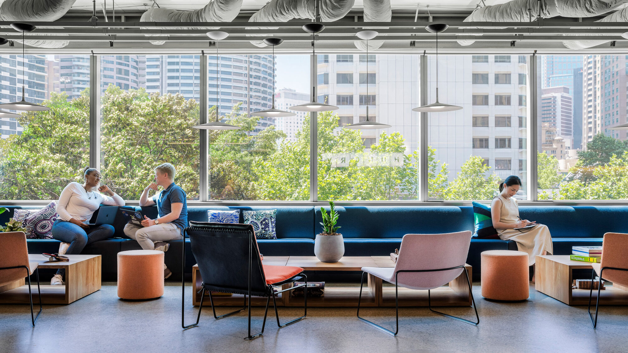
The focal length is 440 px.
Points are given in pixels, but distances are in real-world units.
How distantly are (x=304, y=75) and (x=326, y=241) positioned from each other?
3661mm

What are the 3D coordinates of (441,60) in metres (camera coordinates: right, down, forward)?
(2.04, -1.86, 6.96)

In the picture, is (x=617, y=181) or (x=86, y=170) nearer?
(x=86, y=170)

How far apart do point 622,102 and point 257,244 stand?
22.3 ft

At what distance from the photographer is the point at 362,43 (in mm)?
6223

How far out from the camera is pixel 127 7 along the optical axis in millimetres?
6578

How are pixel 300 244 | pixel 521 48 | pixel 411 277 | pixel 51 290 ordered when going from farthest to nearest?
1. pixel 521 48
2. pixel 300 244
3. pixel 51 290
4. pixel 411 277

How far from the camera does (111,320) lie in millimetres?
3770

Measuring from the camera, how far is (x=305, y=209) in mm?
6266

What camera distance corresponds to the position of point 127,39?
580cm

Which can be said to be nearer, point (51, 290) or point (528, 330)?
point (528, 330)

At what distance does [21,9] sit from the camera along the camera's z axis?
16.7 ft

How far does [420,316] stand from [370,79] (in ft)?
13.6

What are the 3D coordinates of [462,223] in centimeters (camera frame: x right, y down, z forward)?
(212, 68, 621)

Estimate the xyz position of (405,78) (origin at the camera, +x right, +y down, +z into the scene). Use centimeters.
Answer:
(147, -157, 699)

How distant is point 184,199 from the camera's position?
571cm

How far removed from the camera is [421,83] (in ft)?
22.9

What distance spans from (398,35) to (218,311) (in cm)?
398

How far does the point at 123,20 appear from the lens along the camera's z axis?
6676 millimetres

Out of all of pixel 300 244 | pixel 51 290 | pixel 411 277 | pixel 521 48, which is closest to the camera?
pixel 411 277

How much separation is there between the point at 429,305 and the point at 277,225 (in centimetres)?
266

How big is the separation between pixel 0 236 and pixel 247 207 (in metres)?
3.21
